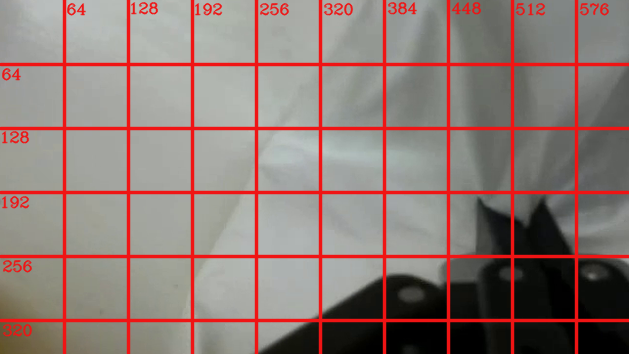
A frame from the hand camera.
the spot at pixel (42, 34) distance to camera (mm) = 171
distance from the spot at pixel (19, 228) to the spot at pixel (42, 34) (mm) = 59
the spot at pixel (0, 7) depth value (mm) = 169
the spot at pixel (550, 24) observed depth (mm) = 141
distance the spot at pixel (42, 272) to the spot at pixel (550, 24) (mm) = 152
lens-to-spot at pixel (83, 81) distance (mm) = 175
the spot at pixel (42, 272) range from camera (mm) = 210
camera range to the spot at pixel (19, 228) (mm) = 203
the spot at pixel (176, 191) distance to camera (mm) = 187
